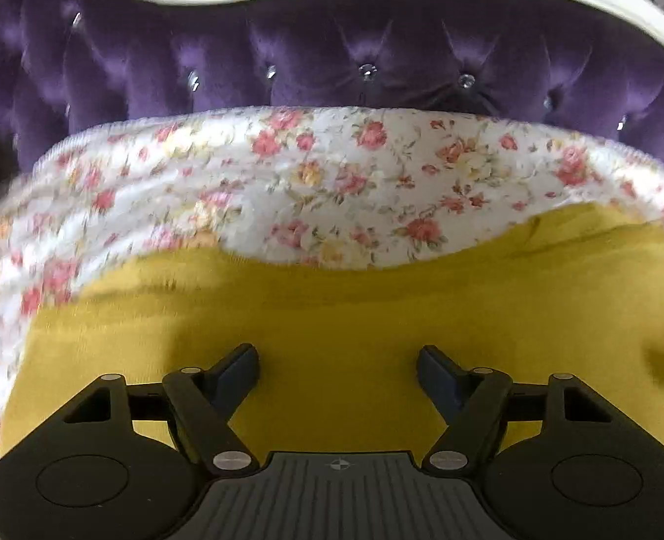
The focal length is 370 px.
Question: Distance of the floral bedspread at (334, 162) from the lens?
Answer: 27.3 cm

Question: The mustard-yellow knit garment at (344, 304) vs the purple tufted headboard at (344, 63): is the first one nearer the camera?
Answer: yes

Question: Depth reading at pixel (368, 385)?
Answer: 14.7 cm

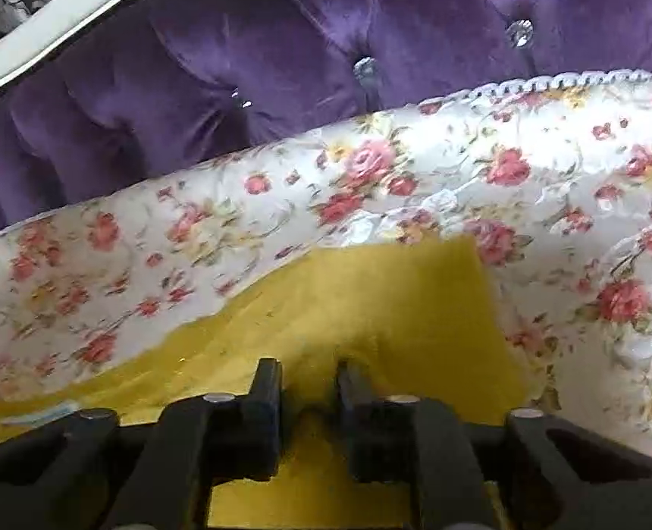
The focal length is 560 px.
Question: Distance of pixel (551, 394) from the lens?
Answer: 17.0 cm

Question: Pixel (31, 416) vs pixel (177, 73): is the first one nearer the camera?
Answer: yes

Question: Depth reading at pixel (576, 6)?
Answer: 26.9 cm

